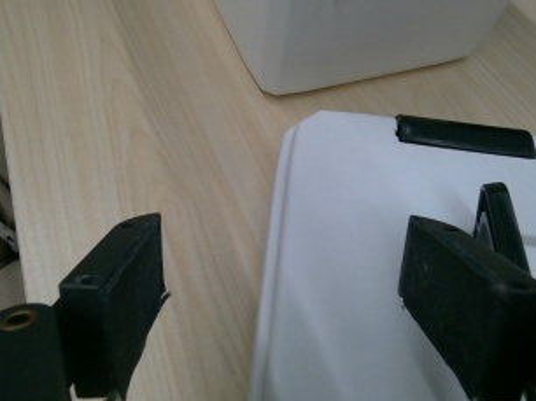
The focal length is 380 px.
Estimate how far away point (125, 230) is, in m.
0.089
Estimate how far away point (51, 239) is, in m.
0.184
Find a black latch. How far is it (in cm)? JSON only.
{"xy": [465, 139], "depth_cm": 18.5}
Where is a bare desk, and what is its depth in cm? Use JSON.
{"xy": [137, 132], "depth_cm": 21.8}
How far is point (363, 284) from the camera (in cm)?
15.0
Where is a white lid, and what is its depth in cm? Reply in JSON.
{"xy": [363, 289], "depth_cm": 14.9}
